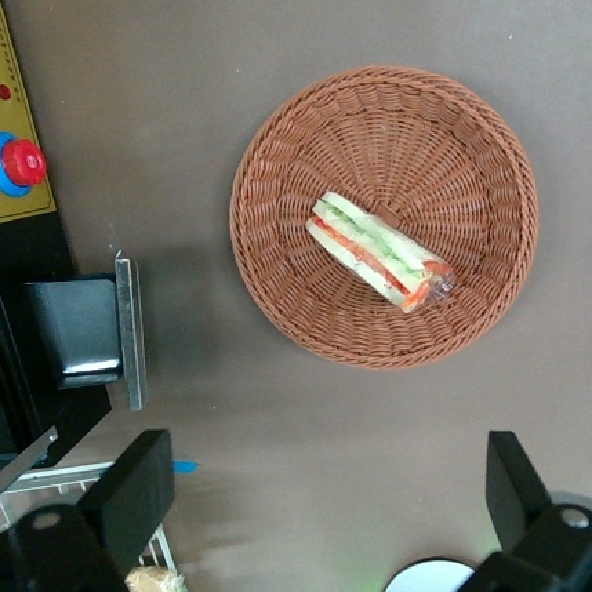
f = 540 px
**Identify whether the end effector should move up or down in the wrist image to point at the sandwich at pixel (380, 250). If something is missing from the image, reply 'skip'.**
up

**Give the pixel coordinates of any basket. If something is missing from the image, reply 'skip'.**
(382, 108)

